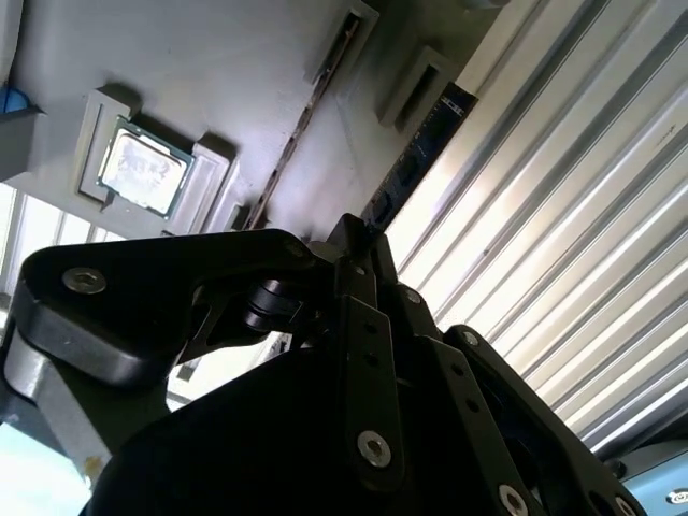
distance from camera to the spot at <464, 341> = 11 centimetres
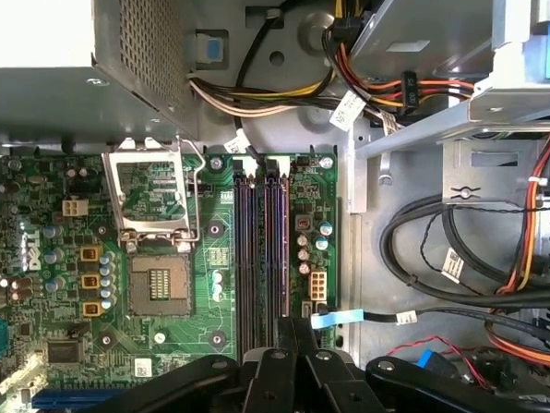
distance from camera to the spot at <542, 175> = 20 centimetres
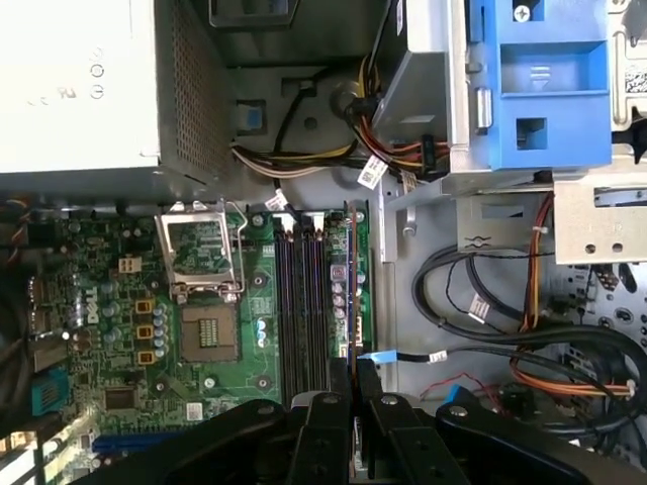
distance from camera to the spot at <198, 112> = 19 centimetres
